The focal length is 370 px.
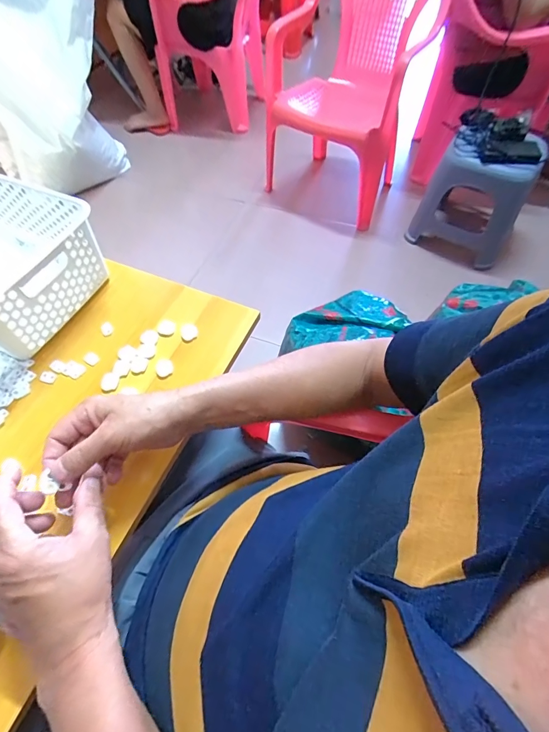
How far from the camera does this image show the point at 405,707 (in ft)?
0.517

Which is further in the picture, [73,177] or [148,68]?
[148,68]

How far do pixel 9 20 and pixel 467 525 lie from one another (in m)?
1.855

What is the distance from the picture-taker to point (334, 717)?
17.8 cm

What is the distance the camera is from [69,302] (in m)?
0.492

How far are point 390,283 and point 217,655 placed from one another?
1.529 meters

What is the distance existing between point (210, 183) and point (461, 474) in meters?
1.597

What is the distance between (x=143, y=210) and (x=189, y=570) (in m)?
1.770

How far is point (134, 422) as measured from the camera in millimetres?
335

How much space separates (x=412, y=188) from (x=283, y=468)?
1372mm

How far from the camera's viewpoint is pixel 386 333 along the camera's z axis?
76.5 centimetres

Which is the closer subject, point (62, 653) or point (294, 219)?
point (62, 653)

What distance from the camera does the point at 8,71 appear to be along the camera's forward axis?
1.208 metres

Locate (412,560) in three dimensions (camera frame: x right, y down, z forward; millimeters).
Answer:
(73, 102, 196)

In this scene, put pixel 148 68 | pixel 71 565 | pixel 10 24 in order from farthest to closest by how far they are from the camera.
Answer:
pixel 148 68
pixel 10 24
pixel 71 565

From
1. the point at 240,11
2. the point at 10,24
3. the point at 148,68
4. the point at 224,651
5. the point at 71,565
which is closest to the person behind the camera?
the point at 224,651

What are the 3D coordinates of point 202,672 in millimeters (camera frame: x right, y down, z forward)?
(-50, 213, 260)

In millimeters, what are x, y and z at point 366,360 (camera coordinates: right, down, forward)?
(102, -6, 411)

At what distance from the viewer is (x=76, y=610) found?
0.269 metres

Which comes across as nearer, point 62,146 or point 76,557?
point 76,557

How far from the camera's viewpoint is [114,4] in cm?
148.0

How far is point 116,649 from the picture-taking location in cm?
27.5

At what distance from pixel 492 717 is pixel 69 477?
0.324 m
